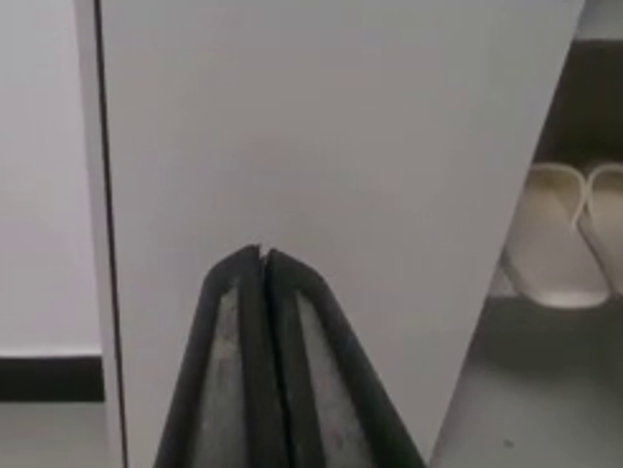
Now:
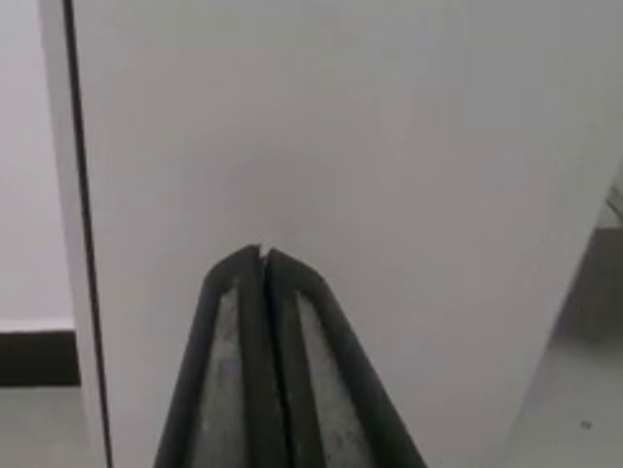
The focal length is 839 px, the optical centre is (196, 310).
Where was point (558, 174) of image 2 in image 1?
[453, 274]
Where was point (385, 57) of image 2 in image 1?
[327, 202]
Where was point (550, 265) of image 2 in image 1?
[454, 333]
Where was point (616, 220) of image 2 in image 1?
[512, 289]
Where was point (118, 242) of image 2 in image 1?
[142, 318]
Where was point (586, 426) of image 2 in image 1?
[508, 443]
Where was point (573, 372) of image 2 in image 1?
[502, 398]
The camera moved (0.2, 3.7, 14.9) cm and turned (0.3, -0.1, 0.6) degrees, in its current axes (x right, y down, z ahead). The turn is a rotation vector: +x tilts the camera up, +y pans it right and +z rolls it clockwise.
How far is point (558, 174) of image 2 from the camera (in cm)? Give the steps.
Same point in image 1: (453, 274)
Lens distortion: small
Without the rotation = (453, 274) rotated by (-0.3, 0.1, -0.6) degrees = (454, 276)
Disparity in x = 454 − 558 = -104 px
Pixels from centre = 454 − 196 = 258 px
Depth = (focal length × move right − pixels from centre × move ahead) / disparity = (839 × 0.2 − 258 × 14.9) / (-104) = (167.8 − 3844.2) / (-104) = -3676.4 / (-104) = 35.4 cm
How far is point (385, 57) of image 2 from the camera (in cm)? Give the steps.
Same point in image 1: (327, 202)
Lens distortion: small
Without the rotation = (327, 202) rotated by (-0.3, 0.1, -0.6) degrees = (327, 205)
Disparity in y = 205 − 57 = 148 px
Pixels from centre = 205 − 310 = -105 px
Depth = (focal length × move down − pixels from centre × move ahead) / disparity = (839 × 3.7 − (-105) × 14.9) / 148 = (3104.3 − (-1564.5)) / 148 = 4668.8 / 148 = 31.5 cm
